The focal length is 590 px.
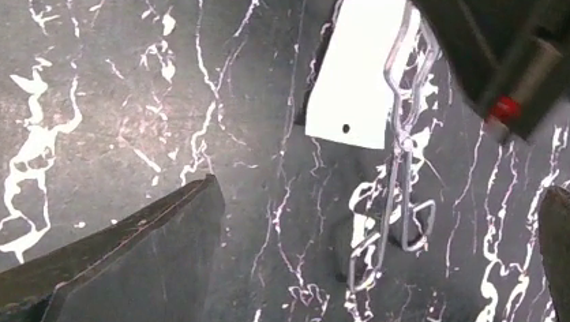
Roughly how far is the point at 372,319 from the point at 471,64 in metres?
0.250

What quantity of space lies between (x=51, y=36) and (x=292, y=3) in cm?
11.4

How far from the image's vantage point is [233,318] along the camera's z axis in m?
0.359

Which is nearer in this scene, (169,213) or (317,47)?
(169,213)

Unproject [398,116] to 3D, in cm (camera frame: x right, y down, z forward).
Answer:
(7.3, -2.8, 36.7)

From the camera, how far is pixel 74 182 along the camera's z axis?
288 millimetres

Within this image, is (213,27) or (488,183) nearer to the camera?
(213,27)

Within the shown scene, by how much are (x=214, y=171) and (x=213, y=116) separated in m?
0.030

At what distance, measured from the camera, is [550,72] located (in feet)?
0.559

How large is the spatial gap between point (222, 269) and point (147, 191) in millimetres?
67

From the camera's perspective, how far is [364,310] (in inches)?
16.22

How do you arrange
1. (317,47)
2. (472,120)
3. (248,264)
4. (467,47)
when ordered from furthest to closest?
1. (472,120)
2. (248,264)
3. (317,47)
4. (467,47)

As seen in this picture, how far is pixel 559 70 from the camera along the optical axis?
0.166 metres

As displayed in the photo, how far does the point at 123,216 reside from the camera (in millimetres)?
304

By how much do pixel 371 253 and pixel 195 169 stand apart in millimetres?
144

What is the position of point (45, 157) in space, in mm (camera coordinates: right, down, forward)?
(-102, -2, 278)

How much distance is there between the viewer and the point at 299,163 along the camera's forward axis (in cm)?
34.3

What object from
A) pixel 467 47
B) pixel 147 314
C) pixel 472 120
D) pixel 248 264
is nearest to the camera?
pixel 147 314

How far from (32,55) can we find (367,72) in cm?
17.2

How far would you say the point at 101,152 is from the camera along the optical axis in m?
0.288

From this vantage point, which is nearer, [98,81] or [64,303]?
[64,303]

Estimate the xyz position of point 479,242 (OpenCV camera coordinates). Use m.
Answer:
(0.153, 0.064, 0.452)

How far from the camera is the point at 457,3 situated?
21.8cm
